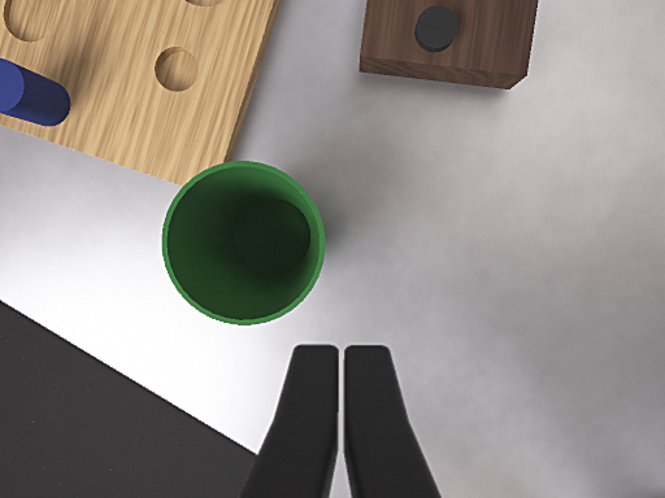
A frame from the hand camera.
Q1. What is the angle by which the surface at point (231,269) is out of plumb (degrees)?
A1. roughly 7°

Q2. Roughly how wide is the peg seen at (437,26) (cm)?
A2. roughly 2.7 cm

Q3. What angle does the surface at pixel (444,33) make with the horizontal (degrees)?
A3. roughly 0°

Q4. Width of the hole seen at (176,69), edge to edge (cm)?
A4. roughly 3.2 cm

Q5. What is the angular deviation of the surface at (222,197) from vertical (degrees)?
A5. roughly 7°

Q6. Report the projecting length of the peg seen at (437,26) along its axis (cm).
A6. roughly 0.9 cm

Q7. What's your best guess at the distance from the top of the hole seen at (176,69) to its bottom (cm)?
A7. roughly 1.2 cm

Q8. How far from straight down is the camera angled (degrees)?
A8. roughly 4°

